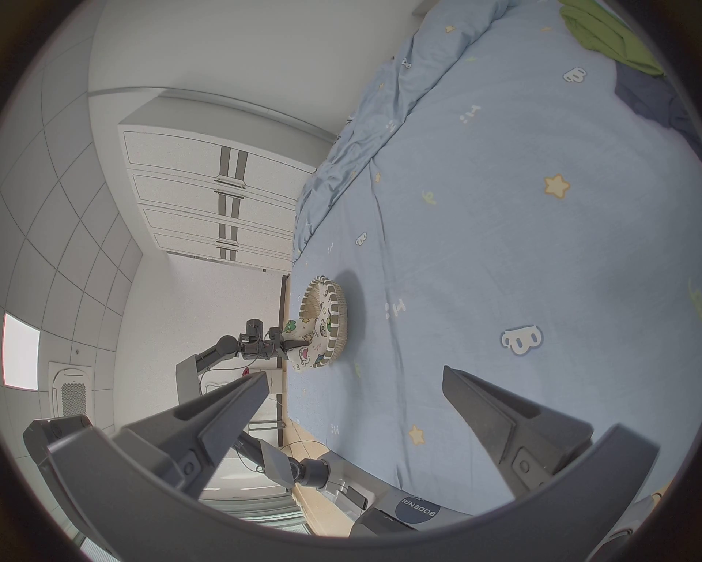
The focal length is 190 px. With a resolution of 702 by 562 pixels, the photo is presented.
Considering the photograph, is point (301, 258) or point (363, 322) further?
point (301, 258)

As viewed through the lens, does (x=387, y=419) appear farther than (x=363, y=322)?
No

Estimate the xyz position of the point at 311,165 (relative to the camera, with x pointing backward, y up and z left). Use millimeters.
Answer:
(-1133, 775, 261)

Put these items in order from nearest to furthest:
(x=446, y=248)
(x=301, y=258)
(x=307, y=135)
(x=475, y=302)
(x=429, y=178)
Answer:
(x=475, y=302) < (x=446, y=248) < (x=429, y=178) < (x=301, y=258) < (x=307, y=135)

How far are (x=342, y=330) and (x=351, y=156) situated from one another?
0.606 m

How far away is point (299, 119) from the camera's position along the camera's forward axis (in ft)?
3.912

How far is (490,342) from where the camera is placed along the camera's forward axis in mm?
206

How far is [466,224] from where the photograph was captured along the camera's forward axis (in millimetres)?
266

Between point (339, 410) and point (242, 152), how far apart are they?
1443 mm

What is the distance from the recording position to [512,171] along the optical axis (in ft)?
0.656

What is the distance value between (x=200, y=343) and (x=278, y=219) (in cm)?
241.3

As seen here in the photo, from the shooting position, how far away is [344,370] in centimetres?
49.3

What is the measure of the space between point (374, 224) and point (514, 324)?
1.302ft

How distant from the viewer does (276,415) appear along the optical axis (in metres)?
2.616

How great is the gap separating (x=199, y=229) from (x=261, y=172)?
3.250ft

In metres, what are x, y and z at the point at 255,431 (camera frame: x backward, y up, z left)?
(-2.338, -2.395, 1.528)

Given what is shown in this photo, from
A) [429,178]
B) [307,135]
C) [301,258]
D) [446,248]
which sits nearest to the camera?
[446,248]

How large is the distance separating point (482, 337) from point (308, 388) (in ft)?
2.237

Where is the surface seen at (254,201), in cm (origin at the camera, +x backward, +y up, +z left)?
(-133.5, 63.7, 76.1)

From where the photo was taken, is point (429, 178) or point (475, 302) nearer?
point (475, 302)

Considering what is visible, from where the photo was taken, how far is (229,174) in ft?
3.568

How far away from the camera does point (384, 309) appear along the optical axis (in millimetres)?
401

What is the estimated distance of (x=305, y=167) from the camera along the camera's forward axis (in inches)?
44.99
